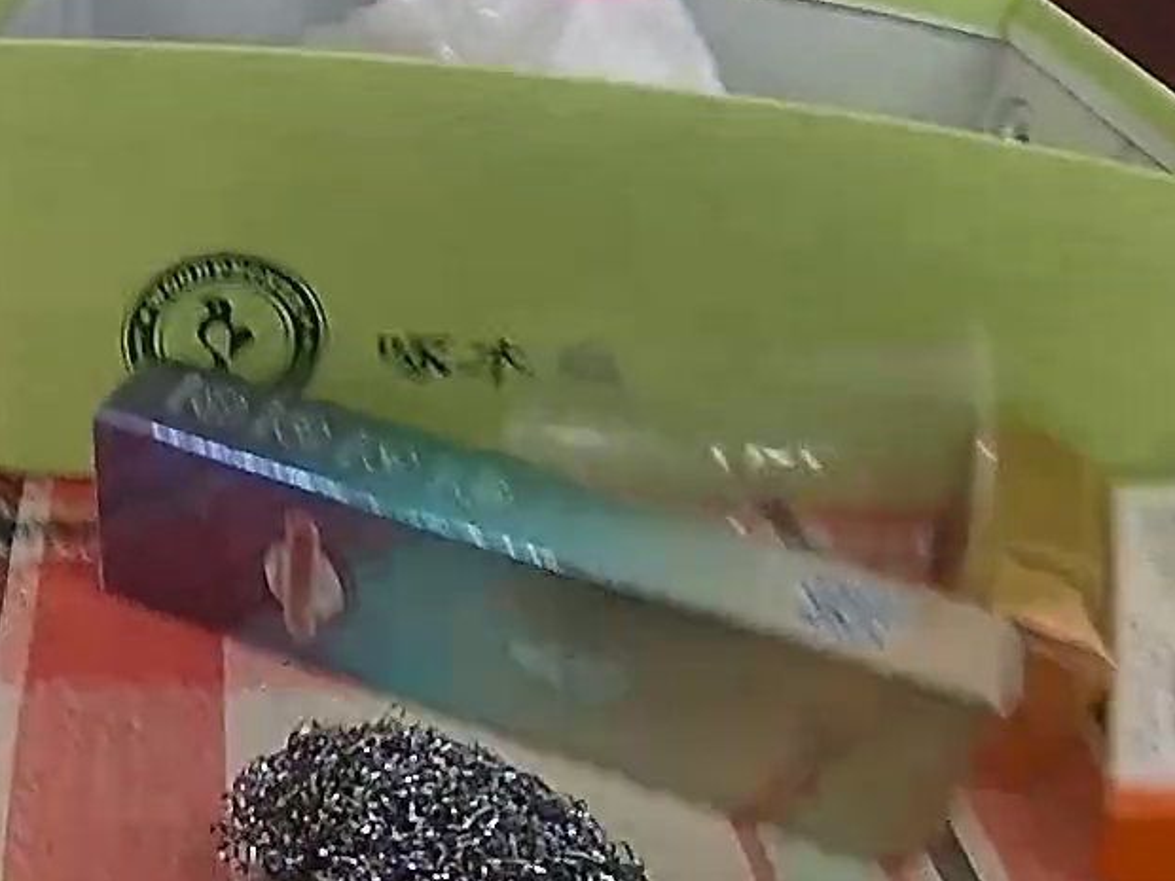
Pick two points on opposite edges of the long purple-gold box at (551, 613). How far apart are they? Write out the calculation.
Actual size ≈ 14.2 cm
Edge pixels: (96, 469), (970, 746)
Size in the image = √((970 - 96)² + (746 - 469)²) = 917 px
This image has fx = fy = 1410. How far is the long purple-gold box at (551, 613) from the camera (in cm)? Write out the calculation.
Depth = focal length × actual size / size in the image = 1410 × 14.2 / 917 = 21.8 cm
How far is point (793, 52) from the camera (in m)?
0.377
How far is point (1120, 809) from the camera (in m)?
0.204
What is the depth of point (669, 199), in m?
0.236
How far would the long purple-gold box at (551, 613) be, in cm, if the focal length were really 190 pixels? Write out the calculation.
Depth = focal length × actual size / size in the image = 190 × 14.2 / 917 = 2.9 cm
